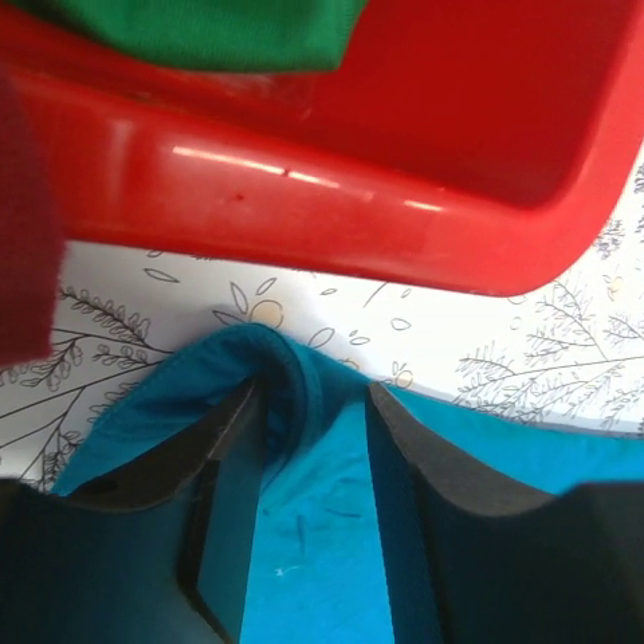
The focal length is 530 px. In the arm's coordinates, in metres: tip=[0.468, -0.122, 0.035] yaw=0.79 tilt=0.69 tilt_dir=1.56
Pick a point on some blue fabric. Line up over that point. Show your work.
Blue fabric: pixel (317, 591)
Where the gripper would land: (300, 380)
Offset right in the image ≈ 0.009 m
Offset up in the image ≈ -0.098 m
Image right, in the arm's axes = (cos(yaw), sin(yaw)) = (cos(0.79), sin(0.79)) = (0.704, 0.710)
Image up, in the arm's axes = (-sin(yaw), cos(yaw)) = (-0.710, 0.704)
Move = offset right · image right + offset up · image up = 0.009 · (0.704, 0.710) + (-0.098) · (-0.710, 0.704) = (0.076, -0.063) m
New position = tip + move = (0.468, -0.122) + (0.076, -0.063) = (0.544, -0.185) m
Distance to move = √(0.076² + (-0.063)²) = 0.099 m
Lined up before moving (within 0.02 m)? 0.099 ≥ 0.02, so no
